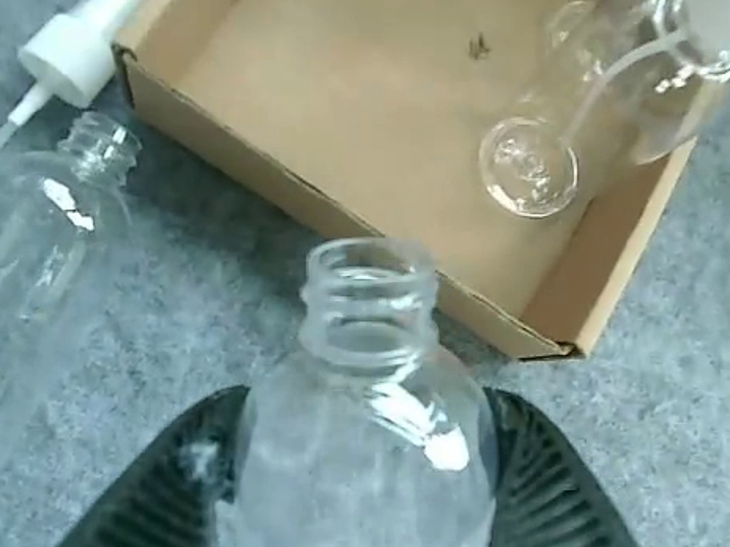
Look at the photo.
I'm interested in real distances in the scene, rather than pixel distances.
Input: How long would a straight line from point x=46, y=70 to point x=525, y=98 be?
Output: roughly 15.8 cm
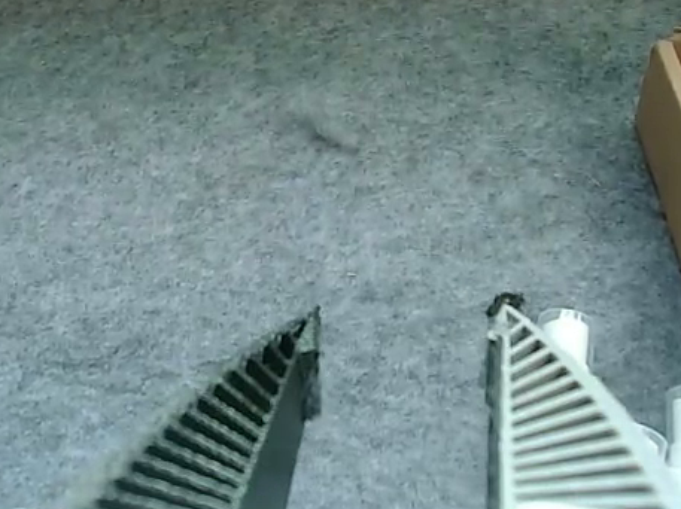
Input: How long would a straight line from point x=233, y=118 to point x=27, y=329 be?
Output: roughly 11.8 cm
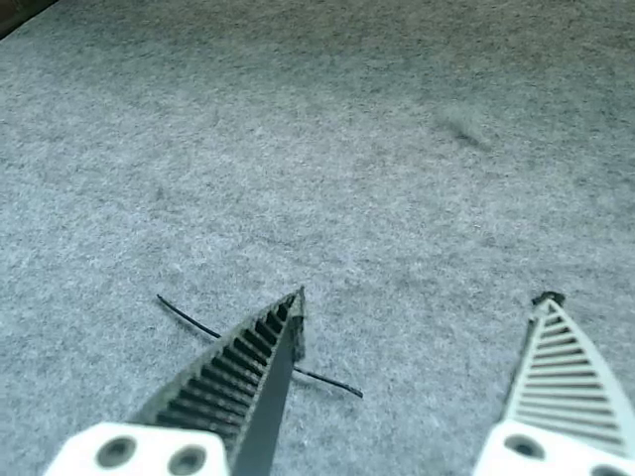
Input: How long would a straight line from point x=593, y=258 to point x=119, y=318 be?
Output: roughly 22.3 cm
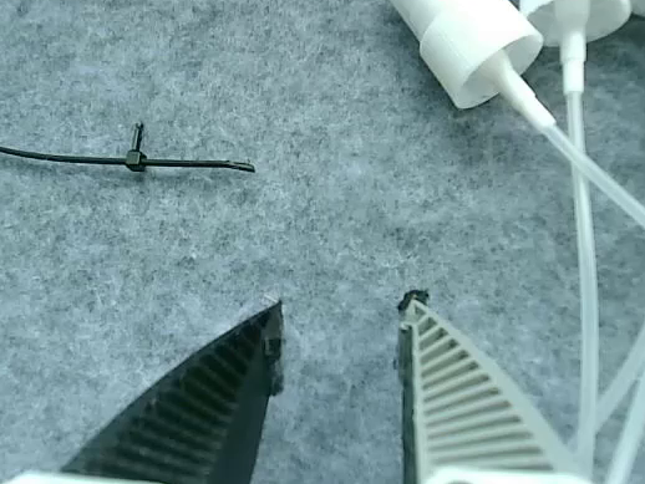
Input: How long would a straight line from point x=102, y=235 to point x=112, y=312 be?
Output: roughly 2.2 cm
